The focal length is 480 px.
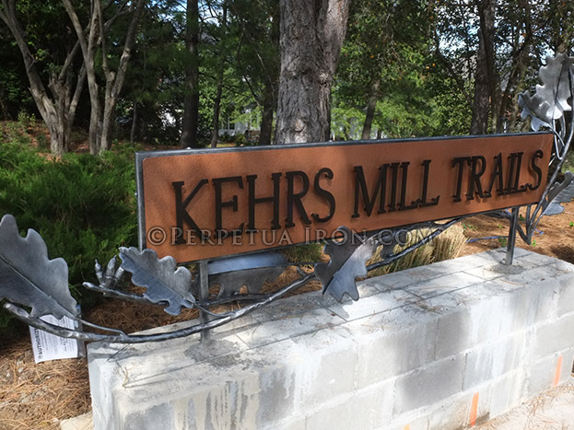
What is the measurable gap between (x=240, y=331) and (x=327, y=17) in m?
2.89

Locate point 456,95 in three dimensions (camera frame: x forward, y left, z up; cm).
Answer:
(1265, -454, 320)

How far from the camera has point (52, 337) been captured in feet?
7.93

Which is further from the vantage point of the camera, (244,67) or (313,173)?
(244,67)

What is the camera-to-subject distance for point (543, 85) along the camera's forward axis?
2687 millimetres

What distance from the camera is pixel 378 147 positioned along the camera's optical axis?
76.3 inches

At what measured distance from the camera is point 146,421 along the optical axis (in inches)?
56.5

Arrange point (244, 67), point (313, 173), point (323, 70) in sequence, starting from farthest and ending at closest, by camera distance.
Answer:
point (244, 67)
point (323, 70)
point (313, 173)

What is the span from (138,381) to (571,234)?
5.72 m

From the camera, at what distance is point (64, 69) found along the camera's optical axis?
9.24 meters

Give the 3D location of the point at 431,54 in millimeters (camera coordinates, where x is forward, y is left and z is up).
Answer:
(11526, -3524, 3903)

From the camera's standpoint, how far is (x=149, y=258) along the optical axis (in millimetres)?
1474

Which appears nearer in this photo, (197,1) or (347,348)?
(347,348)

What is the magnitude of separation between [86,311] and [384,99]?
14.0 meters

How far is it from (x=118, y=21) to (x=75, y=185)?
8277 mm

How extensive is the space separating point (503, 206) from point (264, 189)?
1.45 meters

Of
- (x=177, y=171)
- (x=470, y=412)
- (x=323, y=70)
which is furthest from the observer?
(x=323, y=70)

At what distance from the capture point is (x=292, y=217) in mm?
1781

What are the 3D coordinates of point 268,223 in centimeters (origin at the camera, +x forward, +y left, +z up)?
(174, 7, -3)

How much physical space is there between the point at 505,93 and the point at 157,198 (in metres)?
10.3

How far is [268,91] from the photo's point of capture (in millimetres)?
10006

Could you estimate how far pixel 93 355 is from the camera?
170cm

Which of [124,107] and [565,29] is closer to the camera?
[565,29]
